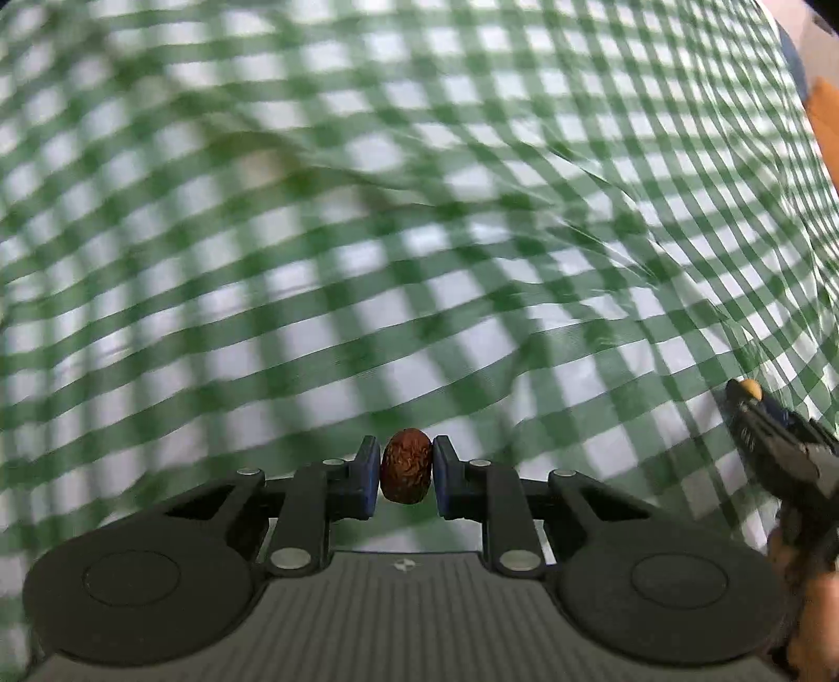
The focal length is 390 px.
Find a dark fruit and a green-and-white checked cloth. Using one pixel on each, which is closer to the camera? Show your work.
Dark fruit: at (406, 462), depth ≈ 12.6 cm
Green-and-white checked cloth: at (287, 231), depth ≈ 32.8 cm
Depths: 12.6 < 32.8
Closer: dark fruit
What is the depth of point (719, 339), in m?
0.284
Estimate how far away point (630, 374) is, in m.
0.260
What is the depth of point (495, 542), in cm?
6.4
